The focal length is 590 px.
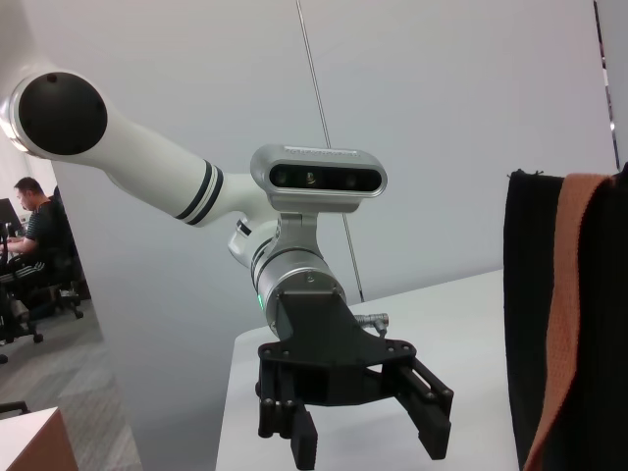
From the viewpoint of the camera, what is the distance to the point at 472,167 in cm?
84.6

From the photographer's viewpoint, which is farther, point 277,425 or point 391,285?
point 391,285

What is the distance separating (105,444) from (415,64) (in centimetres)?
201.1

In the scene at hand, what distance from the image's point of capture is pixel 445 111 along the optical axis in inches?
32.61

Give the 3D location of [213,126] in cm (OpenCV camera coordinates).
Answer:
(-14.6, -15.1, 81.1)

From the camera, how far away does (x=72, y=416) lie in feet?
8.520

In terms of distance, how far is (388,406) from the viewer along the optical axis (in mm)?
540

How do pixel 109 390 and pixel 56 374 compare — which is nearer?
pixel 109 390

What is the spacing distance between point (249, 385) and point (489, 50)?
1.784 feet

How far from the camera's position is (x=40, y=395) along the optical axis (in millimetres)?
2922

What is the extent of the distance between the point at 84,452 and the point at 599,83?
2.149 metres

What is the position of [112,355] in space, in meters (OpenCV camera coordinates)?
(-0.302, 0.172, 0.868)

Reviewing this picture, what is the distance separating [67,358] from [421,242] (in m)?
3.089

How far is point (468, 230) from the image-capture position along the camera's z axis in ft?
2.833

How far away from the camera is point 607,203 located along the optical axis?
26.7 centimetres

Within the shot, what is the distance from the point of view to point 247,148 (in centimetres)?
81.9

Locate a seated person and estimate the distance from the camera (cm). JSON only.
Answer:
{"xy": [34, 235], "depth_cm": 421.0}
